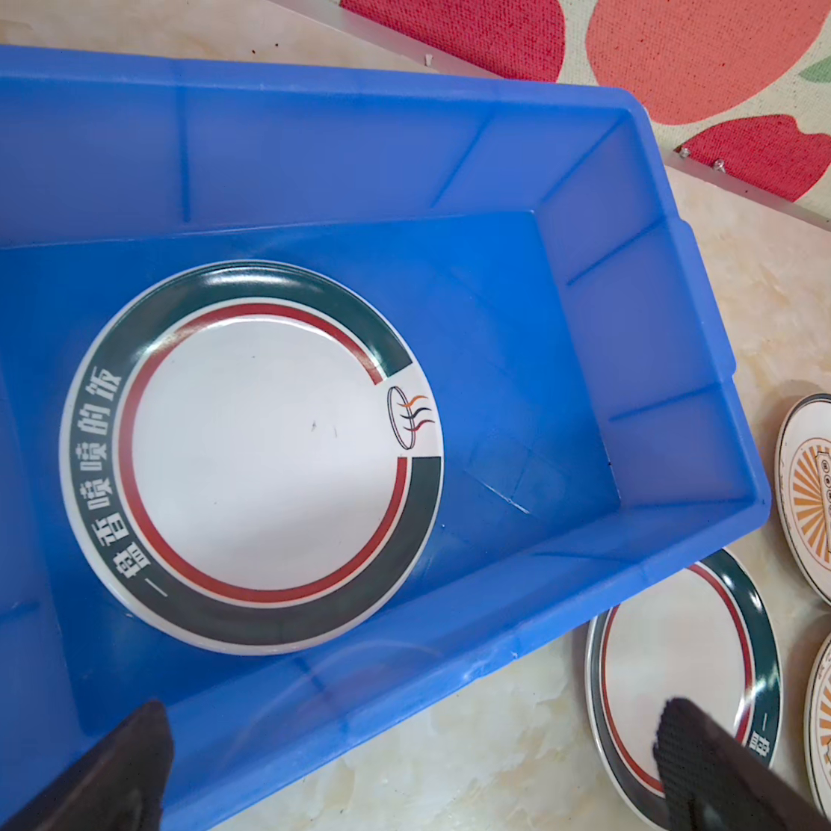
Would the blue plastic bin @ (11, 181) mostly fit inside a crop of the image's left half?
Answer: Yes.
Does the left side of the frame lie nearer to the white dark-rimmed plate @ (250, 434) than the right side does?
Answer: Yes.
